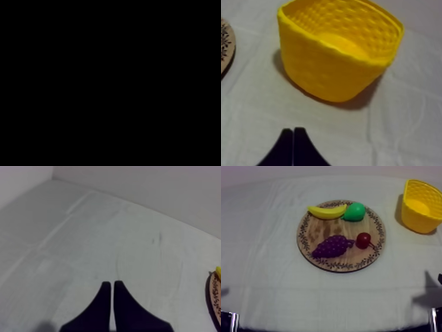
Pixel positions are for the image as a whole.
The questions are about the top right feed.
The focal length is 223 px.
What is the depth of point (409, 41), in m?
0.542
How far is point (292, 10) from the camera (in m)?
0.344
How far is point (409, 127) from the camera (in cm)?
33.7
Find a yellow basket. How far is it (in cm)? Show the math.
Location: (332, 67)
Endpoints: (277, 16), (384, 70)
Span in pixels = sqrt((384 - 277)^2 + (70 - 16)^2) = 120 px
Physical span ≈ 16.0 cm
Distance from the camera = focal length * physical span / span in pixels = 223 * 16.0 / 120 = 29.7 cm
